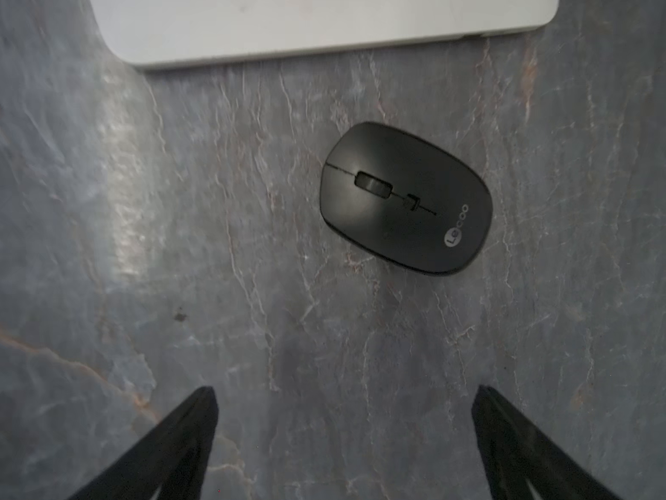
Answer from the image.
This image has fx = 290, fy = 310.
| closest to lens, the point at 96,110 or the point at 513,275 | The point at 96,110 |
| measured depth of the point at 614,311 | 22.5 cm |
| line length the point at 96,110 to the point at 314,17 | 9.8 cm |
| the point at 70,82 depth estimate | 11.7 cm |
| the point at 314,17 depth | 11.9 cm |
